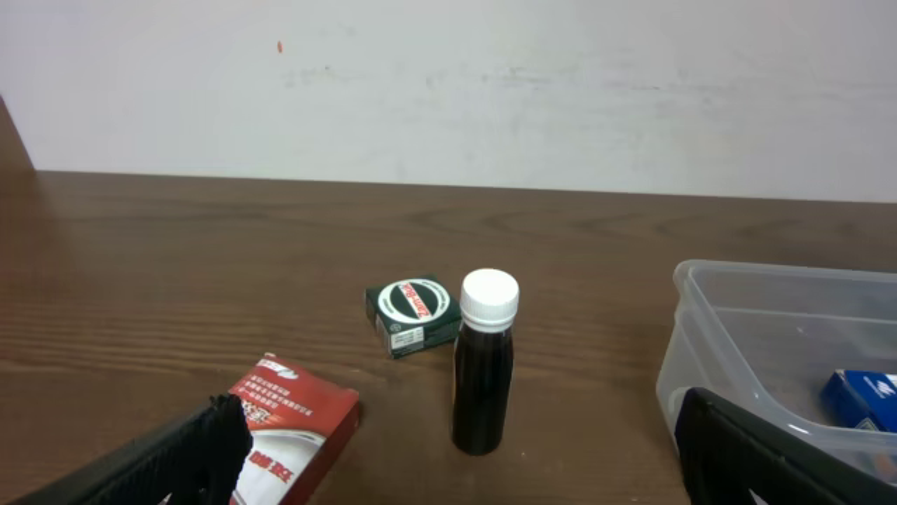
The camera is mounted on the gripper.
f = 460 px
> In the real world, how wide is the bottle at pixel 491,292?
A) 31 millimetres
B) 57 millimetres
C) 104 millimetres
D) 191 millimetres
A
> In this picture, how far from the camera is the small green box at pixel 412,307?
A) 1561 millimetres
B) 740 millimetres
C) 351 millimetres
C
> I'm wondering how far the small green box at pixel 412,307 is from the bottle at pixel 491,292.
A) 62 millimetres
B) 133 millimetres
B
